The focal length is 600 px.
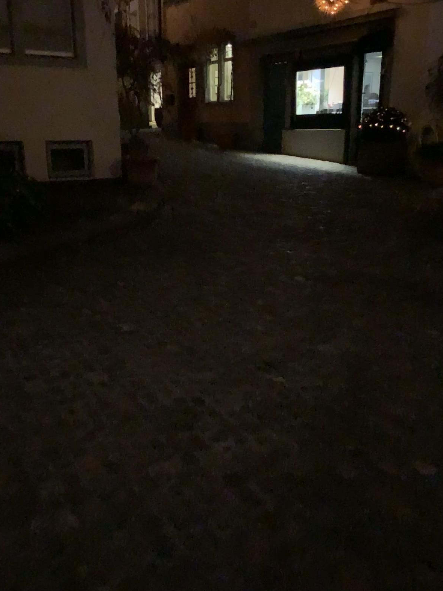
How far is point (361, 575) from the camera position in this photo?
1824 mm

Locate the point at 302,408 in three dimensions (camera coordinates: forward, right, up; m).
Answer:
(2.83, 0.38, -0.53)

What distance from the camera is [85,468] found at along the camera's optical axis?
232cm

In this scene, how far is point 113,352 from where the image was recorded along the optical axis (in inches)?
134

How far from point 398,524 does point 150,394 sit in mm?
1329

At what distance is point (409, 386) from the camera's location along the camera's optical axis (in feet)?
10.1

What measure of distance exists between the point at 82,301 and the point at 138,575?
8.86 feet

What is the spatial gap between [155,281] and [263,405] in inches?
85.4

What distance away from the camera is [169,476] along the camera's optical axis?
229cm

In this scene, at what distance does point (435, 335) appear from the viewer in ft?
12.4

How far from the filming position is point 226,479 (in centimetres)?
228

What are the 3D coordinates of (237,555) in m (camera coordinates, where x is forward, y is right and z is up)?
(1.88, 0.05, -0.82)

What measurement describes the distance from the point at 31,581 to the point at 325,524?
97 centimetres

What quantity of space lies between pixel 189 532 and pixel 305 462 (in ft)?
2.05

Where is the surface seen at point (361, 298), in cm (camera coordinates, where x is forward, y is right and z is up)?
(445, 103, -2)

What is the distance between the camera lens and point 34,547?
6.19 feet

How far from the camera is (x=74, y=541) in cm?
192
